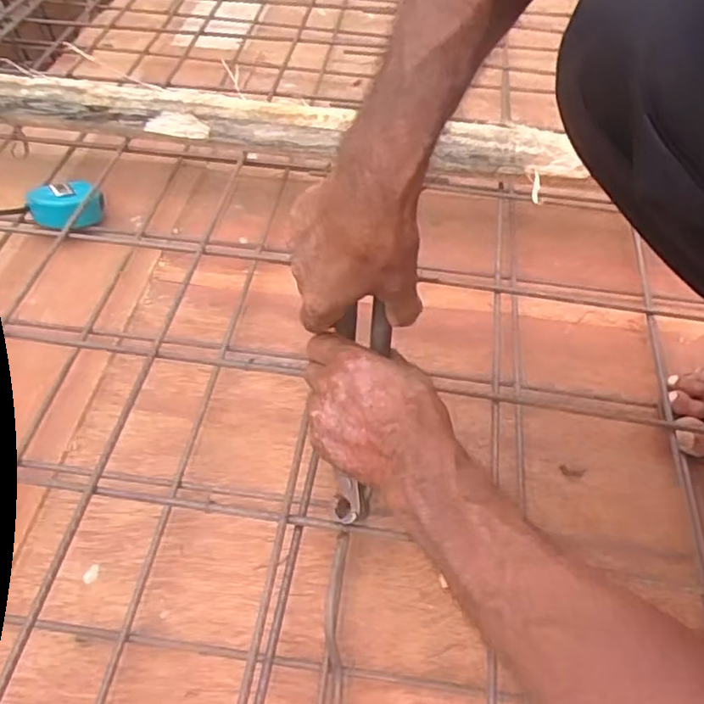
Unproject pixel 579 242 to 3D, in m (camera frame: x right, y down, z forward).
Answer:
(0.283, -0.137, 0.768)

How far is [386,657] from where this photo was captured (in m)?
0.466

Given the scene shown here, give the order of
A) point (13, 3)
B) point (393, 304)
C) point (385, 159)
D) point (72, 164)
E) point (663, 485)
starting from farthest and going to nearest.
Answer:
point (13, 3) > point (72, 164) > point (663, 485) > point (393, 304) > point (385, 159)

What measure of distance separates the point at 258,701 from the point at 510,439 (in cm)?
31.8

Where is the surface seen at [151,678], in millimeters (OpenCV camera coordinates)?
(-148, 242, 457)

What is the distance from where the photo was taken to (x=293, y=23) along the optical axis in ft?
3.311

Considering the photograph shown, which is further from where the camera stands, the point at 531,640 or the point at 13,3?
the point at 13,3

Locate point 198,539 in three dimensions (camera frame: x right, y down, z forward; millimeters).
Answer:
(-129, 157, 519)

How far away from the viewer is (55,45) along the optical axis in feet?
2.885

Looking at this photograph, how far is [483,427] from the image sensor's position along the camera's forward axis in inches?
23.34

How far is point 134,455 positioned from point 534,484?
1.201 ft

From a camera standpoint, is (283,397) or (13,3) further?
(13,3)

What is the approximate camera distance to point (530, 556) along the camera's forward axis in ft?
0.964

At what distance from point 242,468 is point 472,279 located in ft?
1.084

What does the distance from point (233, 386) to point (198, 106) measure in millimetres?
322

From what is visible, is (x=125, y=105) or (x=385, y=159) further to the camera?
(x=125, y=105)

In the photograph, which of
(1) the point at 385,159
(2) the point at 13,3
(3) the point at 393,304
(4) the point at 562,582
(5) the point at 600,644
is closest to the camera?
(5) the point at 600,644

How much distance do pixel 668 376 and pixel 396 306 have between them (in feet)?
1.169

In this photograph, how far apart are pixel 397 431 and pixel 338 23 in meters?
0.812

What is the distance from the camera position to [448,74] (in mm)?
309

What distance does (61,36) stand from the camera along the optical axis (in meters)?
0.911

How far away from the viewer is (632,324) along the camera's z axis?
0.683m

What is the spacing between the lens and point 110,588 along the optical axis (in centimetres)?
49.2
